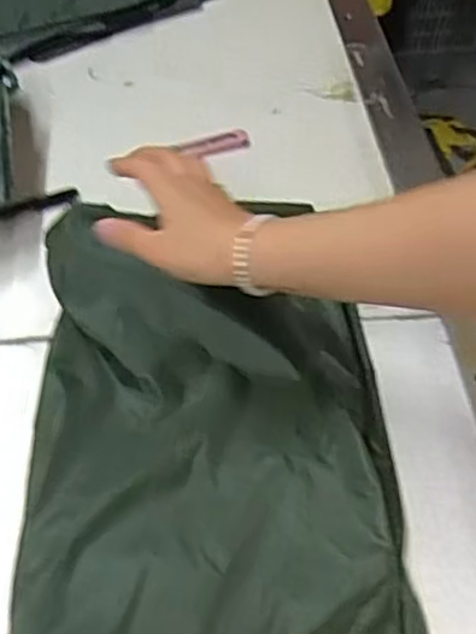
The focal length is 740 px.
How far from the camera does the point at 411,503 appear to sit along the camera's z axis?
18.68 inches

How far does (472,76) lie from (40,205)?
1929mm

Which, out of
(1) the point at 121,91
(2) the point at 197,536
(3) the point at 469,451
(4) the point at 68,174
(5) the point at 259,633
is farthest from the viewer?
(1) the point at 121,91

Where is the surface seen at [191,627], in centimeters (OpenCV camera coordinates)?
(-2.7, 17.9, 41.2)

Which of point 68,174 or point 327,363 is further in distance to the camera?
point 68,174

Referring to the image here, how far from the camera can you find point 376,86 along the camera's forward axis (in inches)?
31.59

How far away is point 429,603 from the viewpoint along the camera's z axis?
1.444ft

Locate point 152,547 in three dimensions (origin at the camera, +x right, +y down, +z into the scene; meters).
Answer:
(-0.053, 0.142, 0.443)

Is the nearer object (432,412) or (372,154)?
(432,412)

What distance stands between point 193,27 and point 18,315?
0.456 m

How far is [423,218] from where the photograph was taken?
38.2cm

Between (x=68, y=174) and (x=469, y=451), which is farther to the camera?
(x=68, y=174)

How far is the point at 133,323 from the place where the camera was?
0.532 m

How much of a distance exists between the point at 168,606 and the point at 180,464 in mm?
94

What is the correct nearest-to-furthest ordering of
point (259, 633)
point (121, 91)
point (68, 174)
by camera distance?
point (259, 633), point (68, 174), point (121, 91)

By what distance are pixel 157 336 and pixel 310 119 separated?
0.345 metres

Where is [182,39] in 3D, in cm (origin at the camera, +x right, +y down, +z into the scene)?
(-6.5, -32.0, 87.1)

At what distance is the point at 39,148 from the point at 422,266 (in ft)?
1.516

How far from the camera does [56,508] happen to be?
460mm

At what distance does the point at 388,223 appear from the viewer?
15.53 inches

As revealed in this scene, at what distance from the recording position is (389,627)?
401mm

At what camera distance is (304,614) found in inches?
16.26

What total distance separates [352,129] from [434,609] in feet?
1.549
